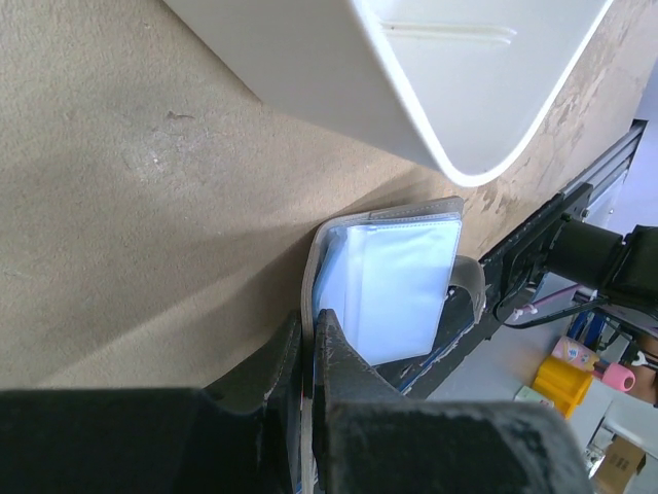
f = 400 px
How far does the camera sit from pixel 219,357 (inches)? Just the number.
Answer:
6.9
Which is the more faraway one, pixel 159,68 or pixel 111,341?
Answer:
pixel 111,341
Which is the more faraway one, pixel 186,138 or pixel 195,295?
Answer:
pixel 195,295
